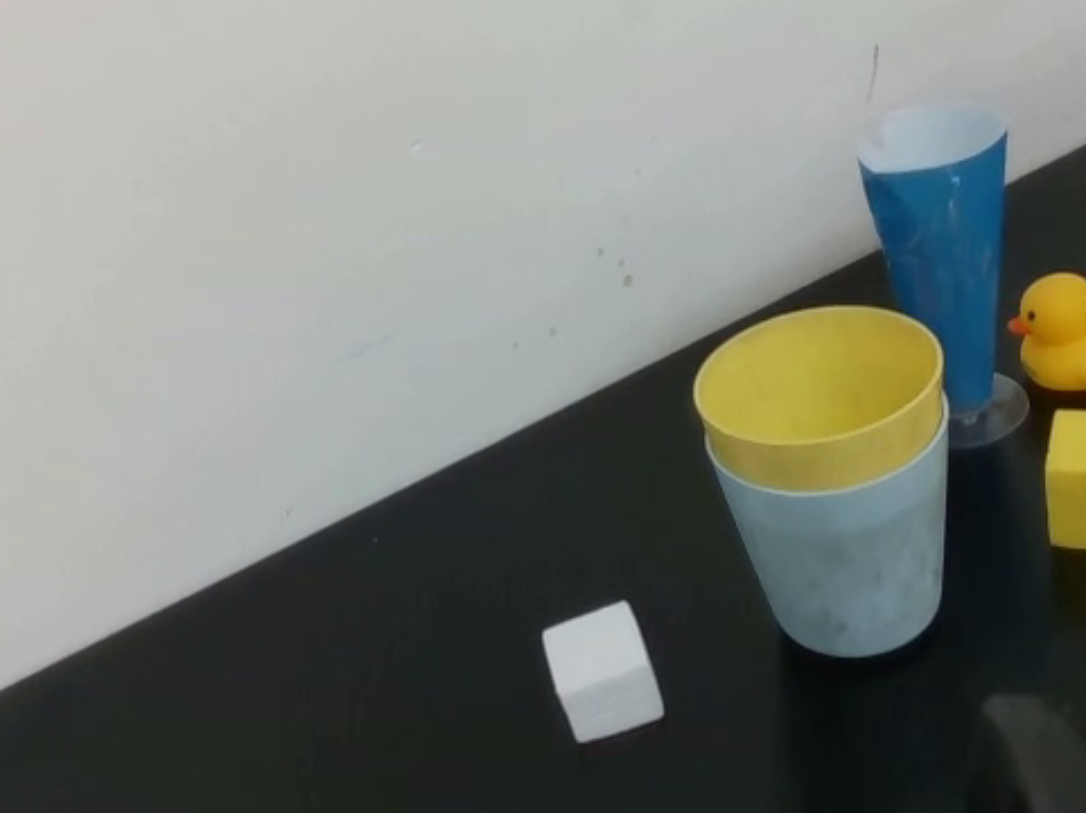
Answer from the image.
Looking from the bottom of the picture upward, is the light blue cup near (847, 561) seen earlier than the yellow cup near (816, 398)? Answer: Yes.
If the robot must leave behind whichever item appears nearer the bottom of the photo, which of the yellow cup near (816, 398) or the light blue cup near (847, 561) does it take? Answer: The yellow cup.
